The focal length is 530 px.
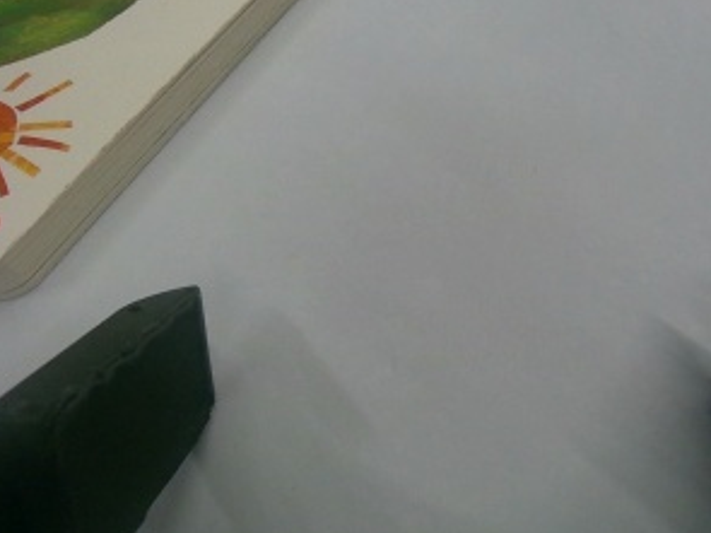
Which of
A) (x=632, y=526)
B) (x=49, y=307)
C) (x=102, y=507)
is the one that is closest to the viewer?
(x=102, y=507)

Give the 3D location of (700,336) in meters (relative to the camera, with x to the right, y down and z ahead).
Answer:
(0.067, 0.014, 0.095)

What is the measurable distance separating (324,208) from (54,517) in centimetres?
7.5

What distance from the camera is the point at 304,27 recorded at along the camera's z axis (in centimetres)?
14.3

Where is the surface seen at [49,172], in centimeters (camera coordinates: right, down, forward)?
(-6.1, -1.9, 11.3)

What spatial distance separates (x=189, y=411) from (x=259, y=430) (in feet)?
0.06

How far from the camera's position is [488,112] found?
0.408 feet

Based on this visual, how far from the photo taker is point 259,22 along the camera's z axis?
142mm

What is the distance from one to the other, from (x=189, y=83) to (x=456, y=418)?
0.323ft

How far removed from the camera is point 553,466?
0.09 metres

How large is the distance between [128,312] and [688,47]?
146 mm

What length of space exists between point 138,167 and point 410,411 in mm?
82

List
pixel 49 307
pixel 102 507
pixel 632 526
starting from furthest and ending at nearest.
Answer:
pixel 49 307, pixel 632 526, pixel 102 507

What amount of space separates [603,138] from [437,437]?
0.262ft

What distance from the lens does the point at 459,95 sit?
0.13 m

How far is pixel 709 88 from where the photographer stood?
0.12 metres

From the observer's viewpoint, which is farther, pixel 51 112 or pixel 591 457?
pixel 51 112

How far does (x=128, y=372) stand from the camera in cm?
6.4

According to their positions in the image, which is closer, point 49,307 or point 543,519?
point 543,519

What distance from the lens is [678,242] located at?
0.343 ft

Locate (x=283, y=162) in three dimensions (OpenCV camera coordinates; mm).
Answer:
(-16, -23, 122)

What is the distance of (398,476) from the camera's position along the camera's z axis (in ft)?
0.29

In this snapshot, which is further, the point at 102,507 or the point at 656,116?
the point at 656,116
